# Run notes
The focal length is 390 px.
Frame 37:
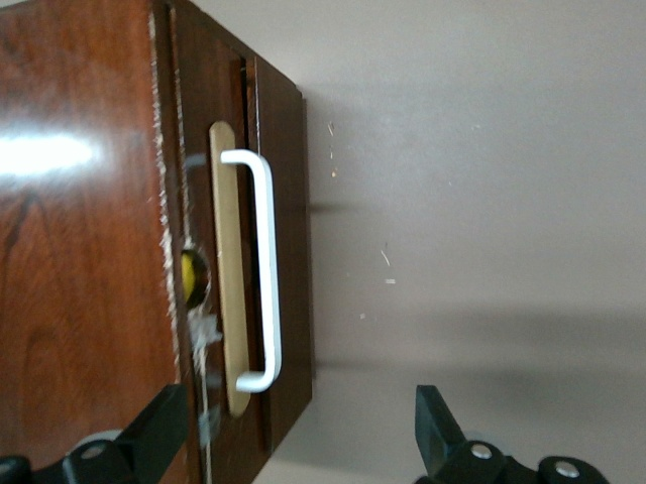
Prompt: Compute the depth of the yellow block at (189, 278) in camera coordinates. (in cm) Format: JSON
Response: {"answer_cm": 23.2}

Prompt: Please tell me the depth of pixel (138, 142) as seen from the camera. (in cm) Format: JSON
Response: {"answer_cm": 21.7}

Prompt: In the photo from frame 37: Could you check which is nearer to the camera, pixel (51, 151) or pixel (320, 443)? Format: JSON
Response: {"answer": "pixel (51, 151)"}

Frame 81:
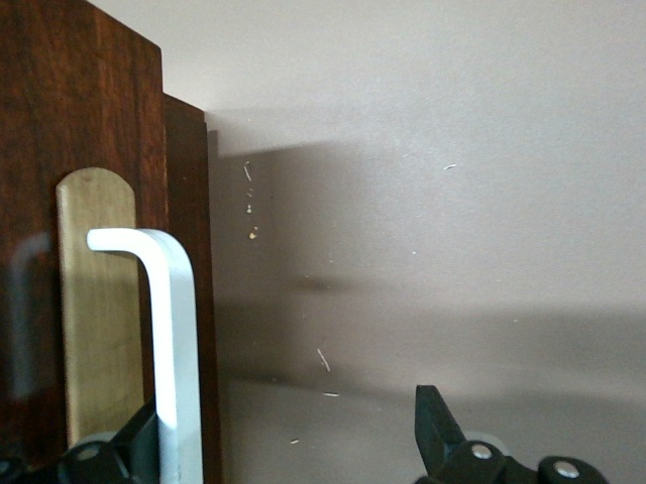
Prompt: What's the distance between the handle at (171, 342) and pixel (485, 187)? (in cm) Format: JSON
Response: {"answer_cm": 18.4}

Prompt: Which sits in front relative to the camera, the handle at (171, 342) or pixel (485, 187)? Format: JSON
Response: {"answer": "handle at (171, 342)"}

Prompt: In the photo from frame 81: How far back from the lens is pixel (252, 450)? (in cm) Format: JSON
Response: {"answer_cm": 29.0}

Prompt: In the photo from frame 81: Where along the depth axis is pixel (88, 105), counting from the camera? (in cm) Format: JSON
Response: {"answer_cm": 14.6}

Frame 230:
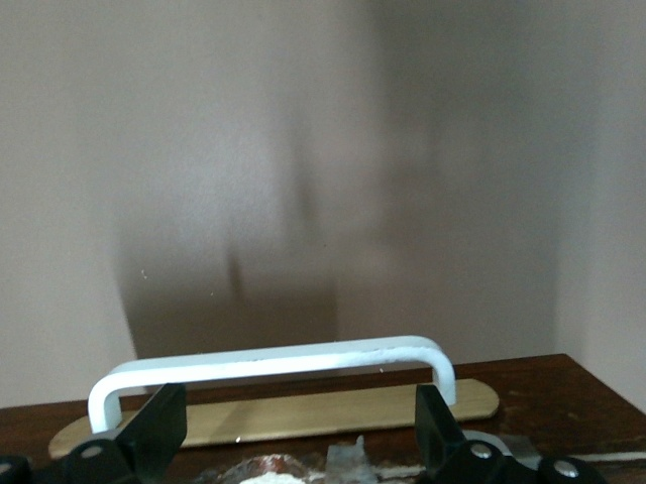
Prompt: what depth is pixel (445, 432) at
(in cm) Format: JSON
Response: {"answer_cm": 11.4}

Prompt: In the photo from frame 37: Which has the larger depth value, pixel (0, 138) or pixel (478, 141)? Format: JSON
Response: {"answer": "pixel (478, 141)"}

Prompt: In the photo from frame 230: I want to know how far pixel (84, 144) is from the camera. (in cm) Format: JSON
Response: {"answer_cm": 28.7}

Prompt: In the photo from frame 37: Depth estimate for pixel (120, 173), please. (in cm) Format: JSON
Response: {"answer_cm": 22.3}

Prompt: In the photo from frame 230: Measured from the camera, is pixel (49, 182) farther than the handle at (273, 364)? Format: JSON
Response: {"answer": true}

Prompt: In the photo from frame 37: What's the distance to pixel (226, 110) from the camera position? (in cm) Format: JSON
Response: {"answer_cm": 26.9}

